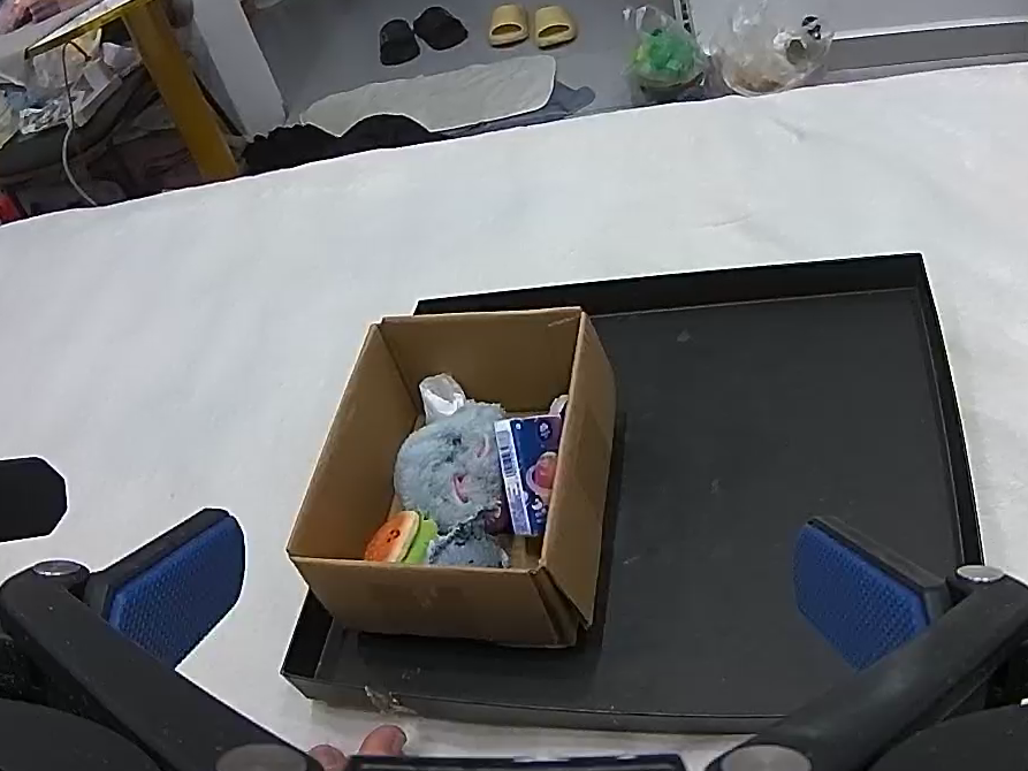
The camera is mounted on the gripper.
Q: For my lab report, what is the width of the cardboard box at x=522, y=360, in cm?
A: 18.0 cm
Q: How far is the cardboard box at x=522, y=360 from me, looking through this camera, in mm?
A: 585 mm
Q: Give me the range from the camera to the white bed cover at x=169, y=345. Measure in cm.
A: 83.8 cm
